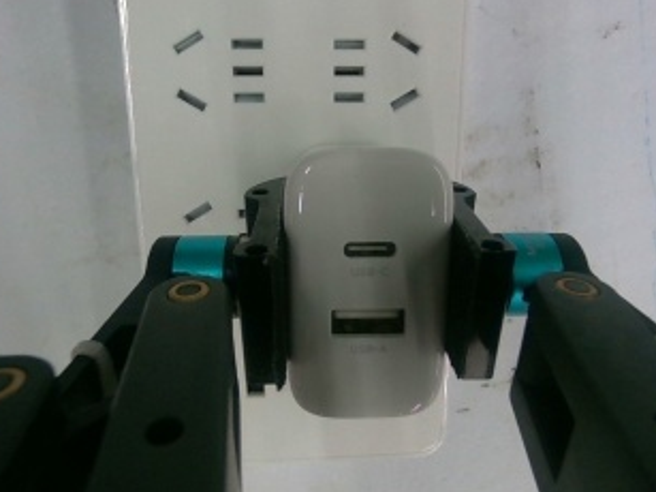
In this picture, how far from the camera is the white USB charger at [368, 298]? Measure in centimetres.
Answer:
7.6
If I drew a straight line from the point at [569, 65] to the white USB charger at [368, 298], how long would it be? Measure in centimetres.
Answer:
12.2
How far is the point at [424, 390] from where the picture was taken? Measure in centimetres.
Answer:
8.2
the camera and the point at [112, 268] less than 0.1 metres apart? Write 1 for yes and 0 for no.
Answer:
0
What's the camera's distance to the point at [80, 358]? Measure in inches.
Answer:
2.5
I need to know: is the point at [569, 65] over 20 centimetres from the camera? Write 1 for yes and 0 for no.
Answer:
0
